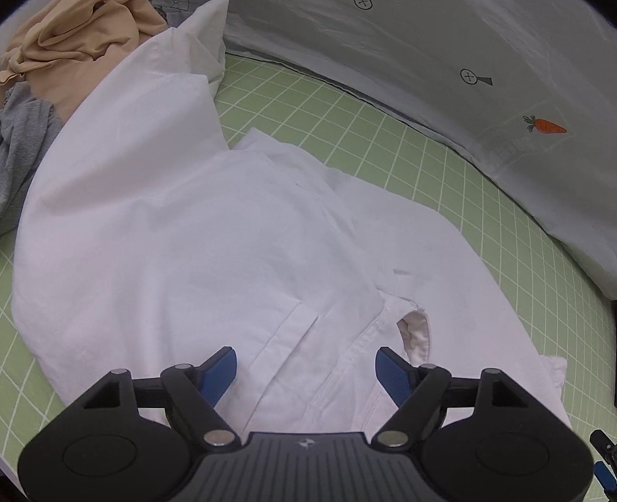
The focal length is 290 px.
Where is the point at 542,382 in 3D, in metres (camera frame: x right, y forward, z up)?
(0.299, 0.253, -0.156)

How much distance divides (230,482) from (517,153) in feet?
1.760

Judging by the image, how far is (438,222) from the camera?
336 mm

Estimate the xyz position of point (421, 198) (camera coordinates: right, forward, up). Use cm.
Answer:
(14.3, 34.8, 6.9)

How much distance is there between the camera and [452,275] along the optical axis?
0.302m

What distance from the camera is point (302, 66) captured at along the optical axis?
0.432 meters

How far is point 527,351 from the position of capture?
10.58 inches

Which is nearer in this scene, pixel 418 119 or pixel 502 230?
pixel 502 230

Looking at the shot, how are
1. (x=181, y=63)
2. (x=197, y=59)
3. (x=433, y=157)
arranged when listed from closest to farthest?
(x=181, y=63) < (x=197, y=59) < (x=433, y=157)

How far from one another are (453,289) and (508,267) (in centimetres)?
12.7

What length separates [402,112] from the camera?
16.81 inches

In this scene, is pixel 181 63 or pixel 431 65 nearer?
pixel 181 63

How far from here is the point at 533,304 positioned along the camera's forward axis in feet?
1.048

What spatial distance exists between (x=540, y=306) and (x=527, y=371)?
11.8 cm

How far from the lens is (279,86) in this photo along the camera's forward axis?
0.405 m

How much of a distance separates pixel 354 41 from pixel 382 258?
352 millimetres

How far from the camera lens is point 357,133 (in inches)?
15.05

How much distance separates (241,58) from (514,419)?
22.69 inches

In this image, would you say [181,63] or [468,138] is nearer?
[181,63]

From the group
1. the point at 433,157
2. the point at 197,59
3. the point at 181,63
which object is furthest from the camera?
the point at 433,157

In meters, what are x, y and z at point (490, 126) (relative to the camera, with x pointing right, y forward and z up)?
(0.288, 0.372, 0.208)

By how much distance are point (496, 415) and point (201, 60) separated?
481 millimetres

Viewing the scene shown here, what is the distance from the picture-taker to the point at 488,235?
35.3cm
